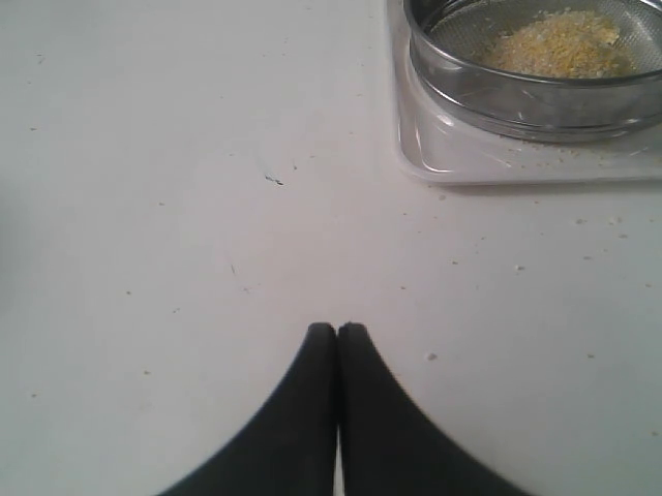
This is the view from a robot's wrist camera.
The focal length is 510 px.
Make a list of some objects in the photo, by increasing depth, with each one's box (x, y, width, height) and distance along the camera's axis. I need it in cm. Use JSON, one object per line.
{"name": "clear plastic tray", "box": [387, 0, 275, 185], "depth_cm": 32.5}
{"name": "yellow granule pile", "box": [483, 9, 149, 70], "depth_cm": 34.4}
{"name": "metal mesh sieve", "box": [421, 0, 241, 74], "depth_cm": 41.4}

